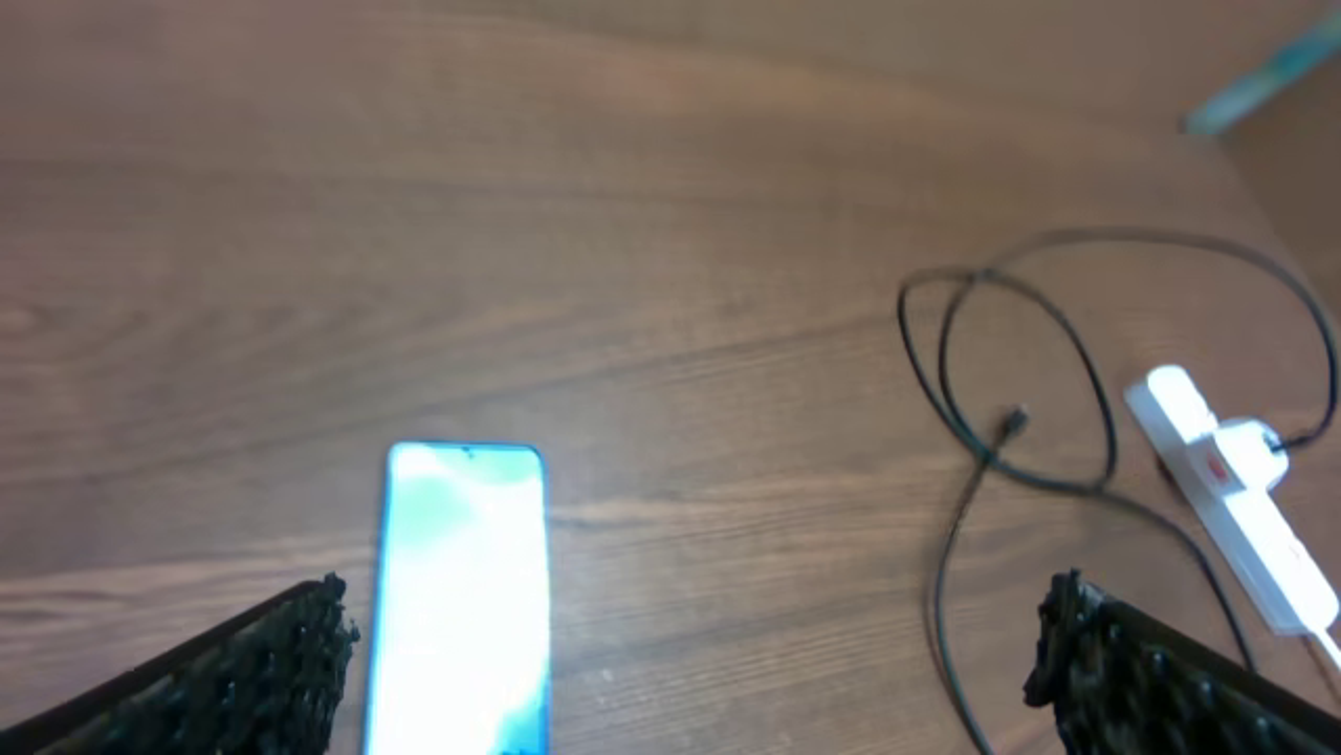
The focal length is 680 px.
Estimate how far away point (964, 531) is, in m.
0.438
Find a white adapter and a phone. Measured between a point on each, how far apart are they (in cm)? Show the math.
White adapter: at (1226, 464), depth ≈ 48.9 cm
Phone: at (457, 674), depth ≈ 29.7 cm
Gap across the image ≈ 50.1 cm
Depth gap = 48.9 - 29.7 = 19.2 cm
Straight-line distance = √(gap across the image² + depth gap²) = √(50.1² + 19.2²) = 53.7 cm
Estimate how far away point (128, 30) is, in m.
0.382
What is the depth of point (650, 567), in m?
0.355
